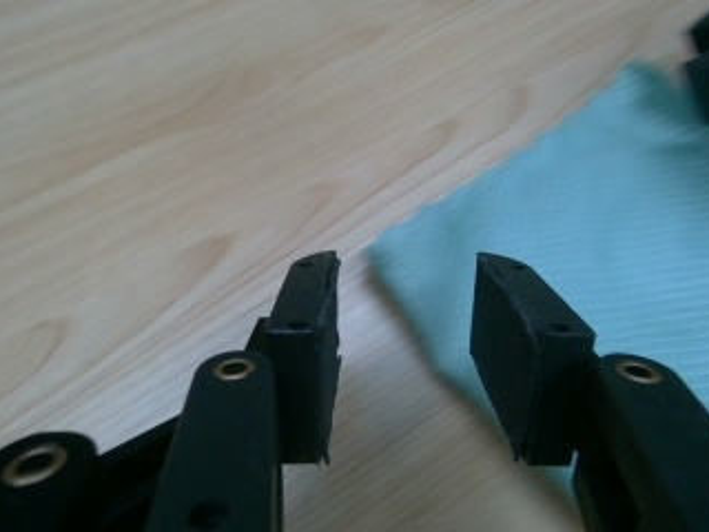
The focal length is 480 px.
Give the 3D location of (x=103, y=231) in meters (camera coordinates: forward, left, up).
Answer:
(0.147, 0.077, 0.010)

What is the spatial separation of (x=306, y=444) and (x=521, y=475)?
5.9cm

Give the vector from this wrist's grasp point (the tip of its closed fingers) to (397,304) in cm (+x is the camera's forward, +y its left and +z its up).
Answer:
(1.9, -0.1, -0.3)

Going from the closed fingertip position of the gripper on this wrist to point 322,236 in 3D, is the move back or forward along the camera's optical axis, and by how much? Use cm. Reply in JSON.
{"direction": "forward", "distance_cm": 3.1}

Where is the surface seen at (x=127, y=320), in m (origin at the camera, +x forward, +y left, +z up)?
(0.132, 0.062, -0.015)

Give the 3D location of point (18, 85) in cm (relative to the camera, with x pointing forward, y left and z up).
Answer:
(18.2, 12.7, 6.8)

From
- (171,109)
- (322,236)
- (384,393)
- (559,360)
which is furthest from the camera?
(171,109)

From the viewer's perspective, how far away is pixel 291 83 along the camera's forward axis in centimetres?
17.9

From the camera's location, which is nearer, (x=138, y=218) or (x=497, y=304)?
(x=497, y=304)

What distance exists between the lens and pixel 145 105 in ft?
0.573

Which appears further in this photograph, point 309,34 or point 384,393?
point 309,34

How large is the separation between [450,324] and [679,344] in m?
0.059

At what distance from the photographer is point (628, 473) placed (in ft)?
0.186

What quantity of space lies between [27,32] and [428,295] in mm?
198

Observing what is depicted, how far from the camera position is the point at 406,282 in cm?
13.3

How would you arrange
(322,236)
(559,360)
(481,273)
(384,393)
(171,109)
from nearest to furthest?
(559,360) < (481,273) < (384,393) < (322,236) < (171,109)

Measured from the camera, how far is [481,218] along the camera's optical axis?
0.145m

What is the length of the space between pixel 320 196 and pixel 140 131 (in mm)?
70

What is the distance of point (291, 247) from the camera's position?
14.2 cm

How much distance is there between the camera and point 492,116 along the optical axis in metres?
0.167

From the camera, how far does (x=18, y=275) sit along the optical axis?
140 millimetres

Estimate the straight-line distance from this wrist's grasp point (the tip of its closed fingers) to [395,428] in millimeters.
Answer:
32

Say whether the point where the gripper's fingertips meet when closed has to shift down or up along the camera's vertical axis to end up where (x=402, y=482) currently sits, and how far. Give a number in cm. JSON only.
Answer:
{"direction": "down", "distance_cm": 4.2}

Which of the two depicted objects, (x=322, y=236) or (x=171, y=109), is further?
(x=171, y=109)

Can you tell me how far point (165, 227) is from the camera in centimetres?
14.7

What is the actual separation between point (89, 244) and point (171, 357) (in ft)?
0.156

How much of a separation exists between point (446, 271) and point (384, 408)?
4.2 cm
